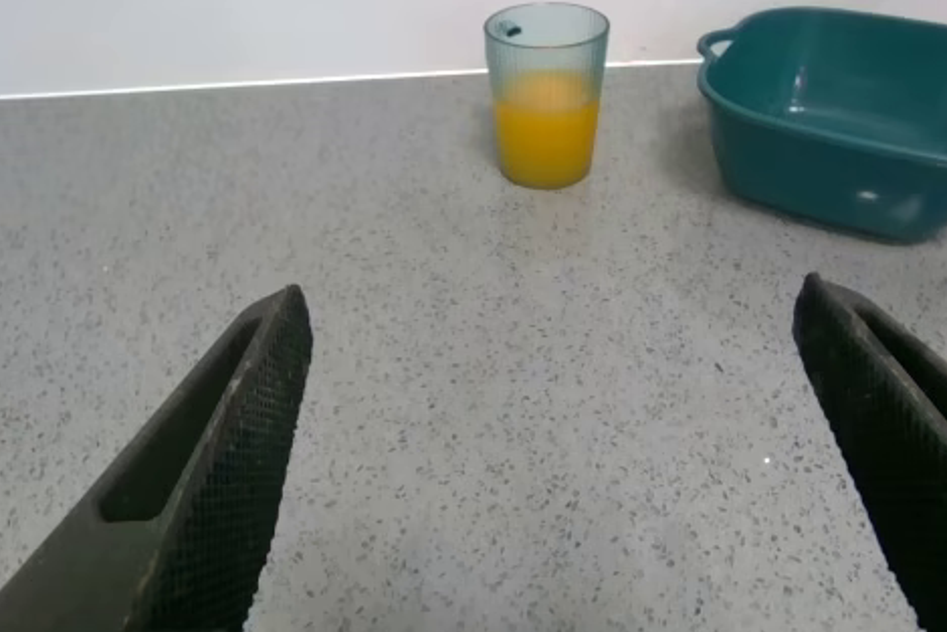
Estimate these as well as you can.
For the orange-yellow liquid, the width is 69mm.
